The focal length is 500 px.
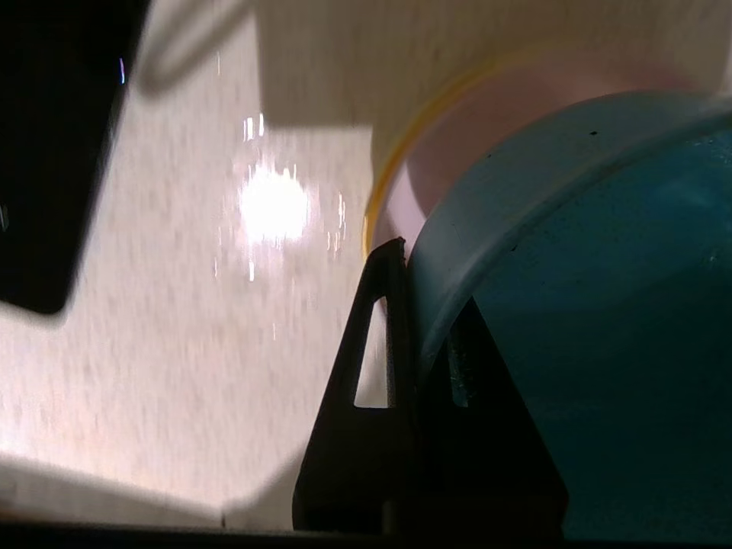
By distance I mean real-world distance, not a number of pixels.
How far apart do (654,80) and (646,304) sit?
0.308 ft

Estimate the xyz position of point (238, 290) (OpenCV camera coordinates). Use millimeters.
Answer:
(-57, 7, 221)

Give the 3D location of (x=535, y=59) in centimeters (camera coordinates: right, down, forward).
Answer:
(6.3, -8.0, 18.7)

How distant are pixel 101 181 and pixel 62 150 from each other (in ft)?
0.056

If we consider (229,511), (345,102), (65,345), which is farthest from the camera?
(229,511)

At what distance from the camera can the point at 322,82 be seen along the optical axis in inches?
7.22

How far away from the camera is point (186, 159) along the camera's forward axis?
0.192 metres

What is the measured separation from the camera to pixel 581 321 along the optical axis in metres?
0.164

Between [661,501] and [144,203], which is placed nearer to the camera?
[661,501]

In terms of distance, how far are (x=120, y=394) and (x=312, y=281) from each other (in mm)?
116

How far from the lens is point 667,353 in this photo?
164 mm

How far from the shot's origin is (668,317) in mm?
162

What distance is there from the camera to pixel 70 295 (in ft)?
0.706

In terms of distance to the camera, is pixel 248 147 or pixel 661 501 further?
pixel 248 147

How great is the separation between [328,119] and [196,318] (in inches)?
4.26

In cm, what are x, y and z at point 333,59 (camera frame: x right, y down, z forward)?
(-1.2, -7.8, 18.0)

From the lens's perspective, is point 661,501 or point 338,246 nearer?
point 661,501

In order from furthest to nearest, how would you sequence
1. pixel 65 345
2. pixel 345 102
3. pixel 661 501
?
pixel 65 345 > pixel 345 102 > pixel 661 501

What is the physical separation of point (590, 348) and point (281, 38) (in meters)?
0.152

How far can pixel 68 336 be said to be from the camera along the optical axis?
225 mm

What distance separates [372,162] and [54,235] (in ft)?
0.433

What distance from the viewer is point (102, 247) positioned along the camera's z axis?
206mm

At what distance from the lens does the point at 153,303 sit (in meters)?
0.220
